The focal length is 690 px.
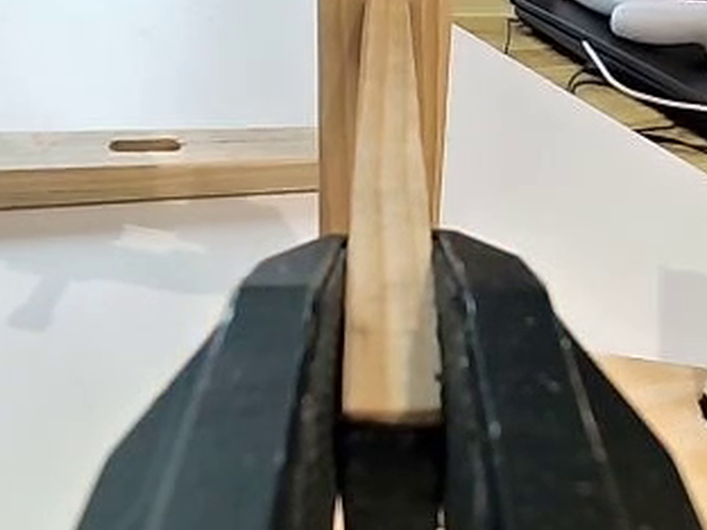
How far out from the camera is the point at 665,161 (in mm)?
455

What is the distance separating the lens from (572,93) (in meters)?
0.542

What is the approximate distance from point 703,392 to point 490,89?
0.959 feet

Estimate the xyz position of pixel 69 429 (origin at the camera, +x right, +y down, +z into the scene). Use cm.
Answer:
(-8.7, 5.0, 22.2)

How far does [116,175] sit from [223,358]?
10.01 inches

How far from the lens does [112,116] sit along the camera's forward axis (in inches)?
14.75

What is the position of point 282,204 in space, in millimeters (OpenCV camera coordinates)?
(-35, -30, 335)

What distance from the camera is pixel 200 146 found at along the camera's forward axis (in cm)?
32.7

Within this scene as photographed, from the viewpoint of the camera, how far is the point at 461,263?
8.5cm

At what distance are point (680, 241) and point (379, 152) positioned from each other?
309 mm

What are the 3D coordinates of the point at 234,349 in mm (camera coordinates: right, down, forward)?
(-12, 9, 72)

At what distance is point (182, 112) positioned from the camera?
1.287 ft

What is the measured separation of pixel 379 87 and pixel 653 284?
24.6cm

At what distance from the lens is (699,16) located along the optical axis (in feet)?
1.843

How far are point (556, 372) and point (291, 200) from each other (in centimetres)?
28.1

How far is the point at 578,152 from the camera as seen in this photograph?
1.442ft

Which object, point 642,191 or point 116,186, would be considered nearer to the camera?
point 116,186

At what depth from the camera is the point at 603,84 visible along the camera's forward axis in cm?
57.0

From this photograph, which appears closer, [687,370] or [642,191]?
[687,370]

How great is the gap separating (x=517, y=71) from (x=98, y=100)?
320 millimetres
